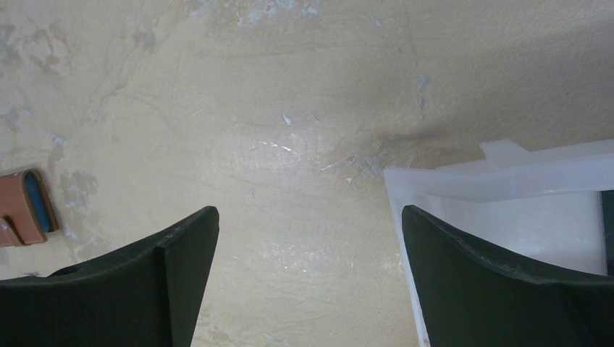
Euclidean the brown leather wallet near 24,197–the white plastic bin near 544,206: 45 cm
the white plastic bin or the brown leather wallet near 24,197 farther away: The brown leather wallet
